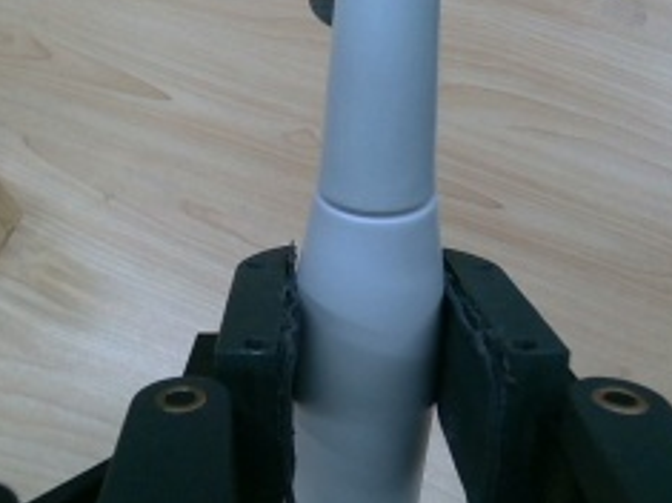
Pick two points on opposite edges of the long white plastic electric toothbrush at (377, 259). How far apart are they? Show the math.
Real size ≈ 2.0 cm
Edge pixels: (301, 258), (441, 261)
Apparent size = sqrt((441 - 301)^2 + (261 - 258)^2) = 140 px
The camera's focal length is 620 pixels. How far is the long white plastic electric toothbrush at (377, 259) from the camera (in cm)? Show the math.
Distance from the camera = focal length * real size / apparent size = 620 * 2.0 / 140 = 8.9 cm
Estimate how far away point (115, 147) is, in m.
0.309
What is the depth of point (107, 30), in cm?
33.9
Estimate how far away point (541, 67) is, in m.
0.333
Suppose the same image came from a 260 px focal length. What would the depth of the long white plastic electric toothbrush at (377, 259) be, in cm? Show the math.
Distance from the camera = focal length * real size / apparent size = 260 * 2.0 / 140 = 3.7 cm
